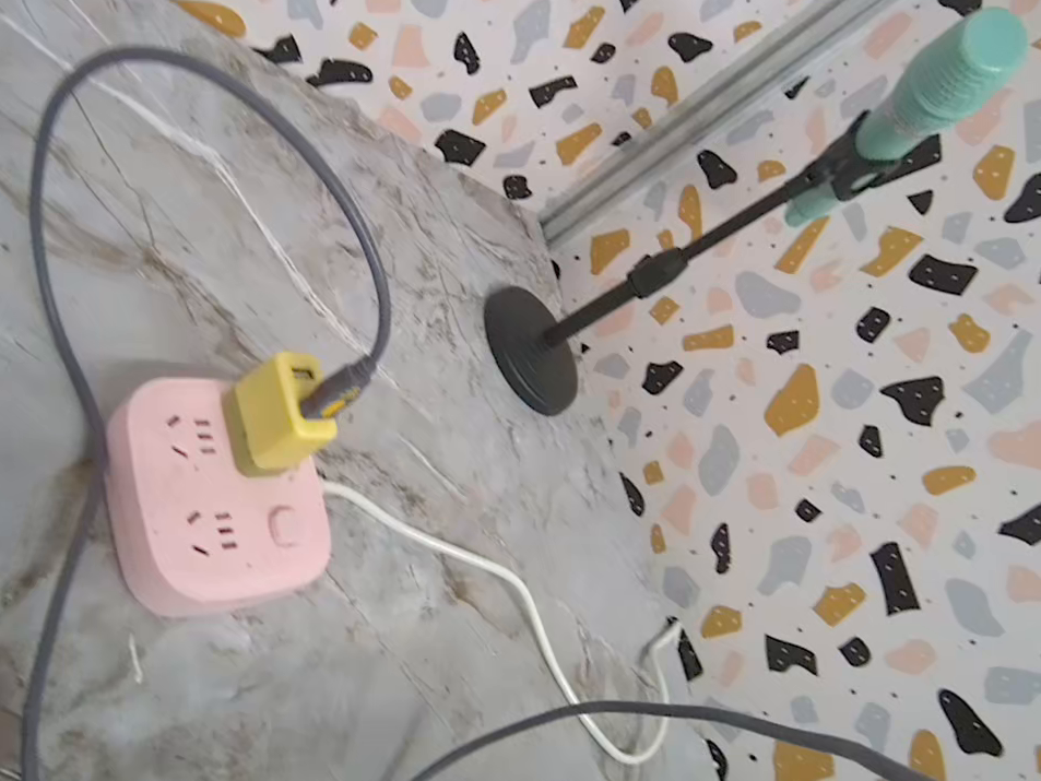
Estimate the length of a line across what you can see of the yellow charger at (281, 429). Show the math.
True span ~ 4.7 cm
Edges: (264, 363), (293, 471)
Span in the image = sqrt((293 - 264)**2 + (471 - 363)**2) = 112 px
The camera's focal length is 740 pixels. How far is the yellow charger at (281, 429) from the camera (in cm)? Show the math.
Distance from the camera = focal length * true span / span in the image = 740 * 4.7 / 112 = 31.1 cm
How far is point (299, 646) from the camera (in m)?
0.360
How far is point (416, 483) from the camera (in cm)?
47.4
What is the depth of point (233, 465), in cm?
33.5
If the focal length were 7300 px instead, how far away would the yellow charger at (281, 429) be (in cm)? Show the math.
Distance from the camera = focal length * true span / span in the image = 7300 * 4.7 / 112 = 306.3 cm
